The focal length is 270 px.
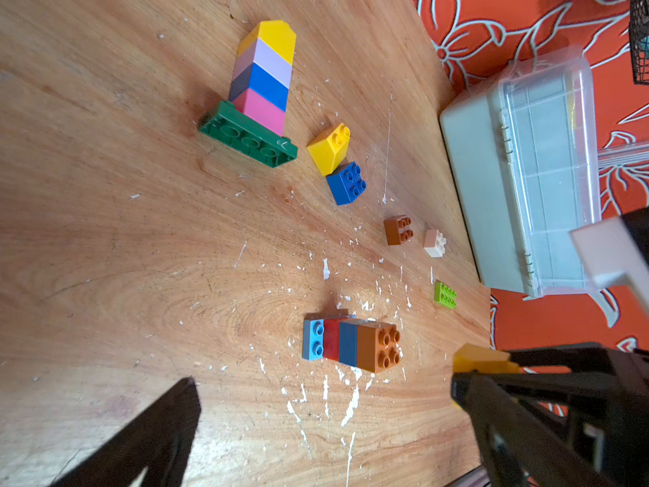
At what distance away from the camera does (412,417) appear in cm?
38.0

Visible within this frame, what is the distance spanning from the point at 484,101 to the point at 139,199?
1.653 ft

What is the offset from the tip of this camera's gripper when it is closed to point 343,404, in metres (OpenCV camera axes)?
(0.018, 0.105, 0.185)

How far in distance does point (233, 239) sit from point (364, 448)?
258 mm

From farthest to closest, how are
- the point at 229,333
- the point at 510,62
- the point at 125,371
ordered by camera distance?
the point at 510,62, the point at 229,333, the point at 125,371

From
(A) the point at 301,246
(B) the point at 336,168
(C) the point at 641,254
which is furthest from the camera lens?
(B) the point at 336,168

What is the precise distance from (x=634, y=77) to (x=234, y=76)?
54.8 centimetres

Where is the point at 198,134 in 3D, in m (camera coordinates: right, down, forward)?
(-0.087, -0.071, 0.190)

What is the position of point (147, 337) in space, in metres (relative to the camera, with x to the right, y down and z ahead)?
(-0.103, 0.051, 0.163)

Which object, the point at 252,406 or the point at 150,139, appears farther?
the point at 252,406

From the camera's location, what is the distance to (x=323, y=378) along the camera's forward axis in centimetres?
26.2

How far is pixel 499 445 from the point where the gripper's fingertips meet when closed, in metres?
0.05

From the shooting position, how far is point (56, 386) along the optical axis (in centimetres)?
13.6

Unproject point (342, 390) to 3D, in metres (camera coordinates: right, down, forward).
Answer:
(0.019, 0.140, 0.281)

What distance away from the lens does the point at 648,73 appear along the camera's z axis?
0.36 metres

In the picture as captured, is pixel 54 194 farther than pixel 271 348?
No

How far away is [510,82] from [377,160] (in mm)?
266

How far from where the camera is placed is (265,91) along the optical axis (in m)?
0.19

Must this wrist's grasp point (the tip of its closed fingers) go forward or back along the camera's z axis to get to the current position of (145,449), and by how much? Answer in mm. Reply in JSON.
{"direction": "back", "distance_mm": 20}

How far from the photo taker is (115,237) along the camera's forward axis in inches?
6.06

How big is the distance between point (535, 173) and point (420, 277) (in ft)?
0.86

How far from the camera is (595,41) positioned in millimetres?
450

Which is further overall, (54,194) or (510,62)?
(510,62)

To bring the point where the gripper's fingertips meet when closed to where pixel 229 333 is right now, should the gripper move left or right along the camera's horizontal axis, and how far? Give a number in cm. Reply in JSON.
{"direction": "left", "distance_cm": 7.0}

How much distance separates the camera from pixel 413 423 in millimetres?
381

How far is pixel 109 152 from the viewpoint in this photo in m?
0.15

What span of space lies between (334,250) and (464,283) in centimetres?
40.6
